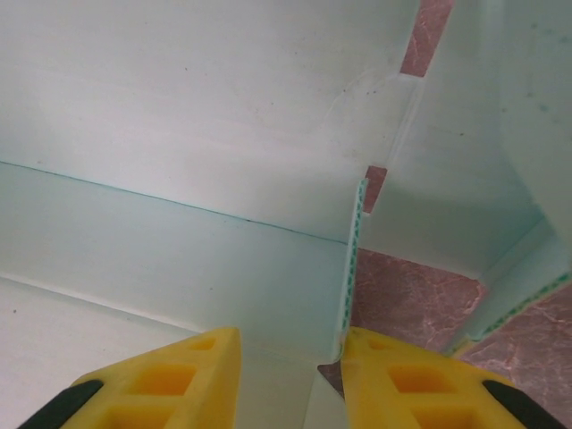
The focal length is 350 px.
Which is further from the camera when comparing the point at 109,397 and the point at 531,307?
the point at 531,307

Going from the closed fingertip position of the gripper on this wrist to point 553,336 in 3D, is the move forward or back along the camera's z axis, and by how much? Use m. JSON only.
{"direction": "forward", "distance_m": 0.043}

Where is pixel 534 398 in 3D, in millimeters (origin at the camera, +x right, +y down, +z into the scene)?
(95, 72, 134)

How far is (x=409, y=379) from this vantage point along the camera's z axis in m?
0.07

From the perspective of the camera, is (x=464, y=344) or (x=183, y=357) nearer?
(x=183, y=357)

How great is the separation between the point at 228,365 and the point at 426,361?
0.140 feet

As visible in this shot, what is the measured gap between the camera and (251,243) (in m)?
0.14

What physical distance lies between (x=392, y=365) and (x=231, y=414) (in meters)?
0.04

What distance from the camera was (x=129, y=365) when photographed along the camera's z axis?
0.231 feet

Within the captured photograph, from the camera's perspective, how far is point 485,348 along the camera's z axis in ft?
0.46

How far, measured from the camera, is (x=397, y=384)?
72mm

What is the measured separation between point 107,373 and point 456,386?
0.216 ft

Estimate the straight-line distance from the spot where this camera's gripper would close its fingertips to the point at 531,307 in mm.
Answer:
107

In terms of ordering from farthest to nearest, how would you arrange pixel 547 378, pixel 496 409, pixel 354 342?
pixel 547 378 → pixel 354 342 → pixel 496 409

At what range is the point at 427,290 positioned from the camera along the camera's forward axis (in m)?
0.14

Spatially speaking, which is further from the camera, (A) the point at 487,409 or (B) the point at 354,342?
(B) the point at 354,342

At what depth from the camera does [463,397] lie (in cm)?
6.0

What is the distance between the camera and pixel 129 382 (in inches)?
2.55

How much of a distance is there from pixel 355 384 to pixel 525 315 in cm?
10.1

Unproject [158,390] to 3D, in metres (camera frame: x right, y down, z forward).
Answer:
(-0.028, 0.038, 0.073)

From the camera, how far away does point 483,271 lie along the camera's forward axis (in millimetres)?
139

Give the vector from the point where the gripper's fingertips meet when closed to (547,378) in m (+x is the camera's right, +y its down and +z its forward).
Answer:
(0.100, 0.030, 0.041)

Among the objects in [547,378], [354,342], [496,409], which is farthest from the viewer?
[547,378]

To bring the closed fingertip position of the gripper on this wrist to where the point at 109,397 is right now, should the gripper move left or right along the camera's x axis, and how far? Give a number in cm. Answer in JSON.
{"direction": "left", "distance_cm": 3.2}

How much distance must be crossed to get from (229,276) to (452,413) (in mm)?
84

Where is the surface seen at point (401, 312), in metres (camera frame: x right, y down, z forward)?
(0.047, 0.042, 0.145)

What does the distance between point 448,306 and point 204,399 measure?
11.5 cm
